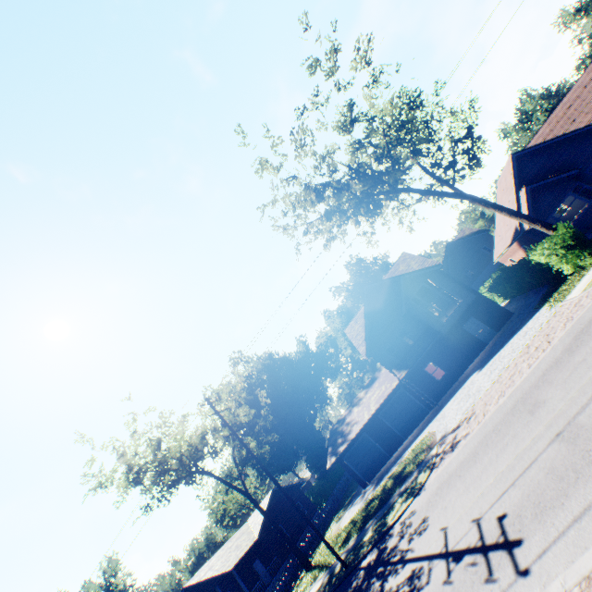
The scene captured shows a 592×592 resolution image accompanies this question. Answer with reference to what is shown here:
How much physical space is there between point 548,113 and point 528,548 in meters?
109

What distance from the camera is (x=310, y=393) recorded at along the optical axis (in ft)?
192

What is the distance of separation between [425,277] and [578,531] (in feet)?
73.5

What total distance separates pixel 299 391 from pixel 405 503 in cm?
4877

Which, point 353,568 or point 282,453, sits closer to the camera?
point 353,568

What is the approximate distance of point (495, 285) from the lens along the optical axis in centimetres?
2777

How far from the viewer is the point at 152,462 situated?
26.8 m

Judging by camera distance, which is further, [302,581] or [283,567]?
[283,567]

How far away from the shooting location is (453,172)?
19.6 metres

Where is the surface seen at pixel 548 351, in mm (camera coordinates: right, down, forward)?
(10498, 2292, 12328)

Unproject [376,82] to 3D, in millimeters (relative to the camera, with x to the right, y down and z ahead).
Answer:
(4490, -11829, 16422)

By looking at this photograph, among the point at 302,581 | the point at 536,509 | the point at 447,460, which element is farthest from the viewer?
the point at 302,581

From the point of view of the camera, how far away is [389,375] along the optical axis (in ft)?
93.5

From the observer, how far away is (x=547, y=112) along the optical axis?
77.8 m

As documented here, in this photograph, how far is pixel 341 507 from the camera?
102 feet

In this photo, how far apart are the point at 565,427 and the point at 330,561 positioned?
720 inches

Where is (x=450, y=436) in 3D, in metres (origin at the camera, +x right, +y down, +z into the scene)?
(8.15, 7.37, 15.57)

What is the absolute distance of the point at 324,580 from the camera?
1706 cm

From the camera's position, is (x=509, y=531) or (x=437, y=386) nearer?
(x=509, y=531)

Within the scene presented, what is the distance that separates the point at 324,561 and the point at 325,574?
11.3 ft

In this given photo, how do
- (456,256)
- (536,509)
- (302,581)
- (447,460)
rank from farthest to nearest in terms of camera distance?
1. (456,256)
2. (302,581)
3. (447,460)
4. (536,509)

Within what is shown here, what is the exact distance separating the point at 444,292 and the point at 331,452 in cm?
2214

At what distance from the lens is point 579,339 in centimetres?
1056
